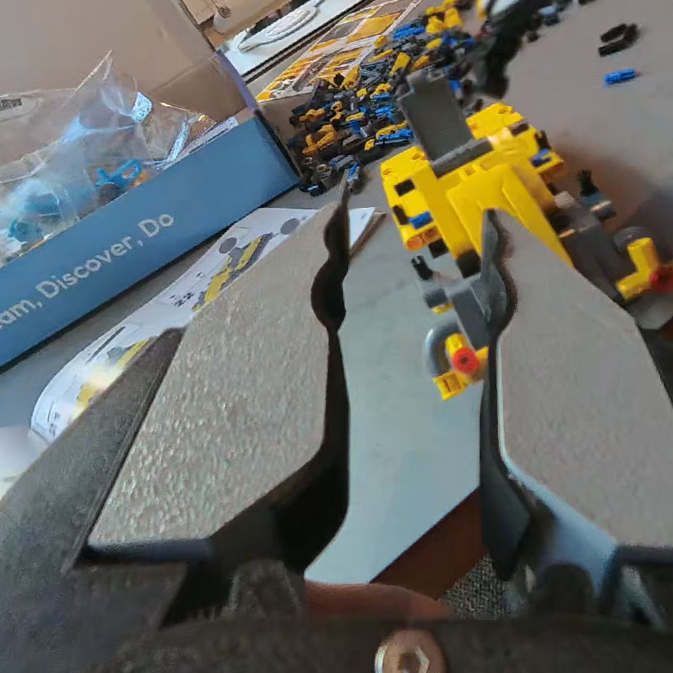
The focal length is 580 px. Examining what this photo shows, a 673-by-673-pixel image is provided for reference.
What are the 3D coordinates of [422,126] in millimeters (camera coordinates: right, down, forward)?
(40, -97, 248)

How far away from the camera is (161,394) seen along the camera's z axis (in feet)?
0.287

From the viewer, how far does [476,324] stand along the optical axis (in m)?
0.186

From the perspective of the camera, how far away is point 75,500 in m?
0.076

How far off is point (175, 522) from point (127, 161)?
1.406 ft

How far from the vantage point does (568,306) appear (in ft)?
0.308

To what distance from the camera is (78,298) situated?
0.399 m

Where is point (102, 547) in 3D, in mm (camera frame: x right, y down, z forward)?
(-24, 22, 71)

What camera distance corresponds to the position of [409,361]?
0.755ft

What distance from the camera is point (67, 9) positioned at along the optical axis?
54.2cm

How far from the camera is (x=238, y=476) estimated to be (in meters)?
0.076

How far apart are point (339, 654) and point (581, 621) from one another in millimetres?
22
